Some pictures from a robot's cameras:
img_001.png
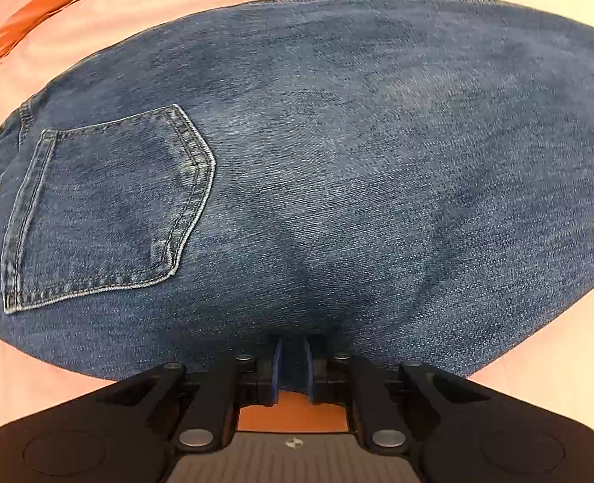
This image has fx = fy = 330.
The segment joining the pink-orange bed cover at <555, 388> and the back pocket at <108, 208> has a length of 251 mm.
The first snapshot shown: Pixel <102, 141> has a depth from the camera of 175 mm.
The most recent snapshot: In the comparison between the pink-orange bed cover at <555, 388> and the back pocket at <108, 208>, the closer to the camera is the pink-orange bed cover.
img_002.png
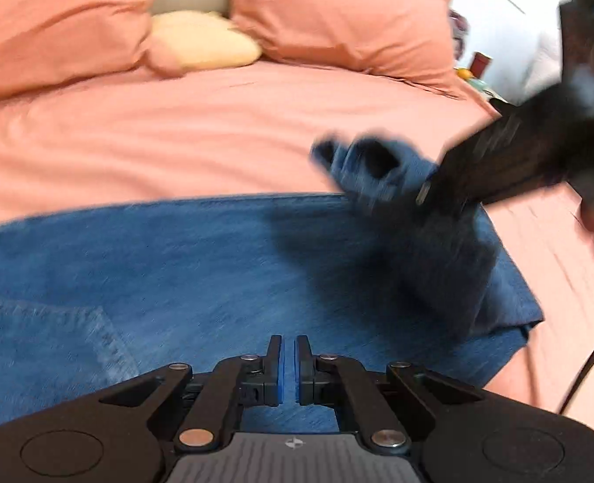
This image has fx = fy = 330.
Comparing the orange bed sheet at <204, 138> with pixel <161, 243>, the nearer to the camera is pixel <161, 243>.
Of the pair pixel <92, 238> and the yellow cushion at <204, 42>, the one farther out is the yellow cushion at <204, 42>.
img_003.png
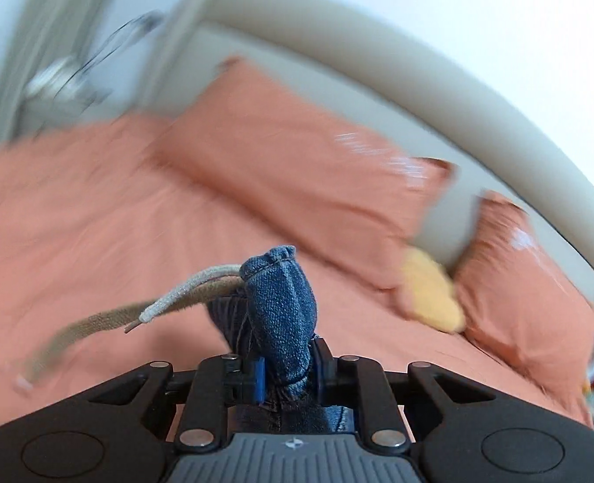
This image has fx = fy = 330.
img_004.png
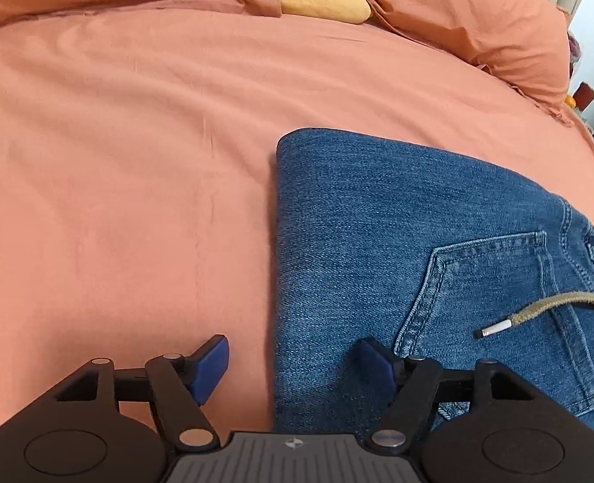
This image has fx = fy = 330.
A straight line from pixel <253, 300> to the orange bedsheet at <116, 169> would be 121 mm long.
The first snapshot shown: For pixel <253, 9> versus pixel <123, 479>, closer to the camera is pixel <123, 479>.
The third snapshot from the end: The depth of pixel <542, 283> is 321 mm.
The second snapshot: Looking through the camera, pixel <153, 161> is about 304 mm away.
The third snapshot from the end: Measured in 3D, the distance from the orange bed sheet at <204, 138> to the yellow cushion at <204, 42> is 286 mm.
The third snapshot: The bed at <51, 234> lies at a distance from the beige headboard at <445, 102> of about 909 mm.
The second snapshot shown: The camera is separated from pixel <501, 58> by 1189 mm.
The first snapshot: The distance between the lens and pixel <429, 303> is 130 mm.
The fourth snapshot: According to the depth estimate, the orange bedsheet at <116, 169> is 178 mm from the camera.
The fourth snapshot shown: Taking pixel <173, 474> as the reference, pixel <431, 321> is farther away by 104 mm.
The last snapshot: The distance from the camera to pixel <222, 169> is 198 mm.
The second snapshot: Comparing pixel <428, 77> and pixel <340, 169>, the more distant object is pixel <428, 77>.
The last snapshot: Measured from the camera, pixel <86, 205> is 160 mm away.
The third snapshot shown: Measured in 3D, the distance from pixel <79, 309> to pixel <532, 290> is 900 mm.
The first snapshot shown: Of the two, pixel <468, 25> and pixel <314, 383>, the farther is pixel <468, 25>.
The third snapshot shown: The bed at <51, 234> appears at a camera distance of 324 mm.
